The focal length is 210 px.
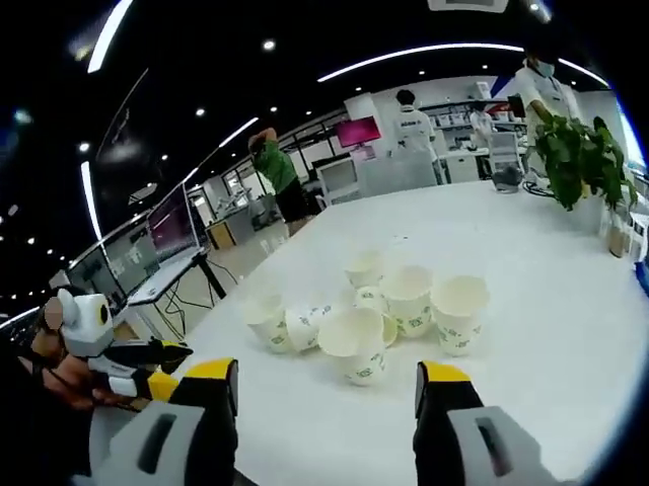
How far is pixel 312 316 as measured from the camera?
29.3 cm

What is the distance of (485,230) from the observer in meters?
0.426

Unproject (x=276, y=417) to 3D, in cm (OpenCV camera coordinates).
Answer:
(-6.6, 21.1, 21.6)

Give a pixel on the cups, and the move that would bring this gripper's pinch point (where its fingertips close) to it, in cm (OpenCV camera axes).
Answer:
[370,314], offset (3.8, 0.8, 10.3)

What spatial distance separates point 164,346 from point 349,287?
14.26 inches

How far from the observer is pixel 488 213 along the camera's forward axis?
49.1 centimetres

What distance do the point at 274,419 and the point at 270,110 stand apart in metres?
4.485

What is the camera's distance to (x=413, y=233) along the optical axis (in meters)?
0.552

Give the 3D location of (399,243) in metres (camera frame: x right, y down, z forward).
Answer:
(0.189, -0.038, 0.532)

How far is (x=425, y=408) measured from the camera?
0.220ft

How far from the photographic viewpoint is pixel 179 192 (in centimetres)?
55.4

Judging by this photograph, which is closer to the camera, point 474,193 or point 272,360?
point 272,360

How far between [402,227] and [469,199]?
0.312 metres

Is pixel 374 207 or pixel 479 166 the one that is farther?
pixel 479 166

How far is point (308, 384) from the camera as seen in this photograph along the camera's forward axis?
0.257 m

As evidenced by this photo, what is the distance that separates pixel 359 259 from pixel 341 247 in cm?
28.0

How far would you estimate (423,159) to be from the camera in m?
0.939
